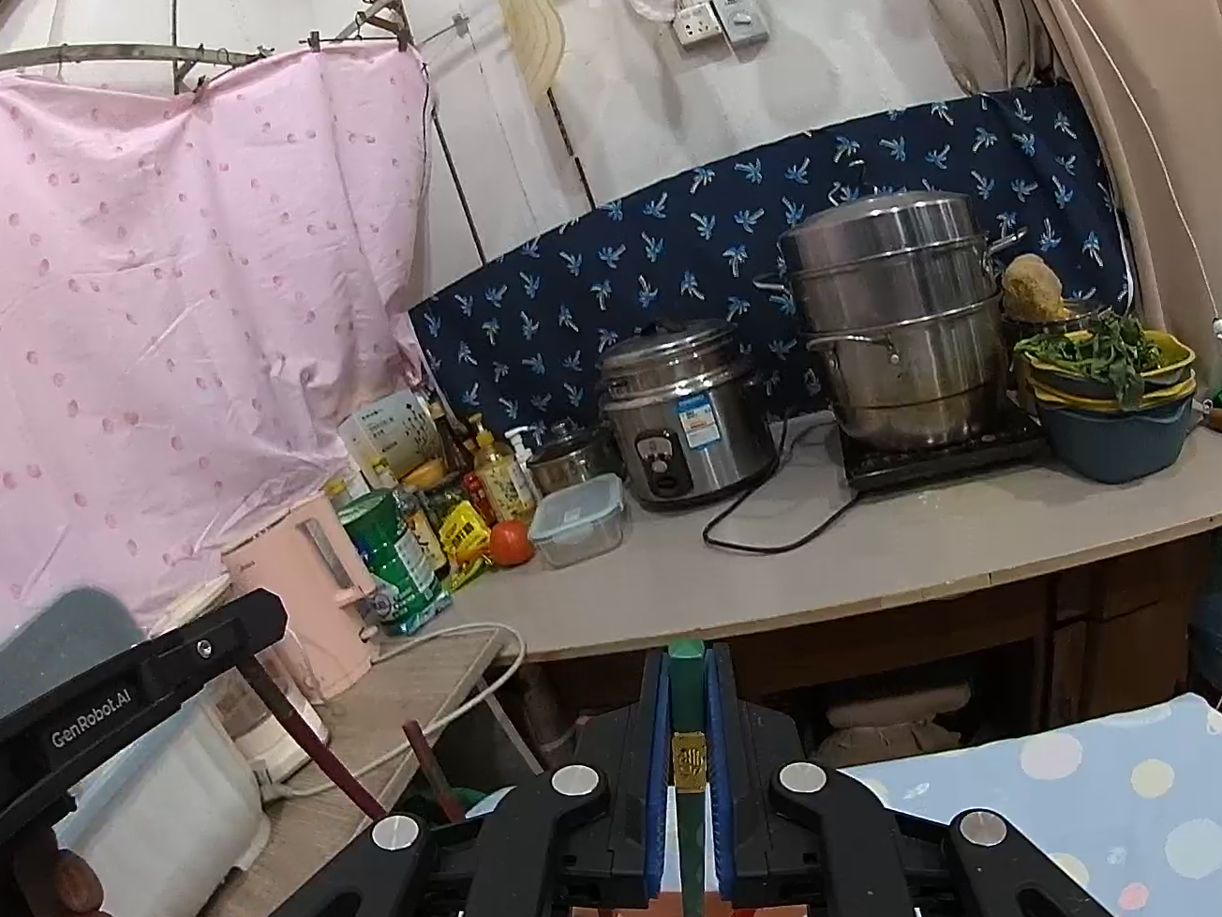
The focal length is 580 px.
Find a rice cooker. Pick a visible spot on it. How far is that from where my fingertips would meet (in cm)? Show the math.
Where the fingertips would meet: at (695, 683), depth ≈ 12.9 cm
Rice cooker: at (683, 411), depth ≈ 82.7 cm
Forward = object depth − fingertip depth = 82.7 − 12.9 = 69.8 cm
Right of the fingertips ≈ -1.1 cm
Down from the fingertips ≈ -19.8 cm
Total distance = √(forward² + right² + down²) = √(69.8² + (-1.1)² + (-19.8)²) = 72.6 cm
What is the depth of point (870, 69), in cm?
84.7
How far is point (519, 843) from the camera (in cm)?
6.3
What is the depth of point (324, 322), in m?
0.899
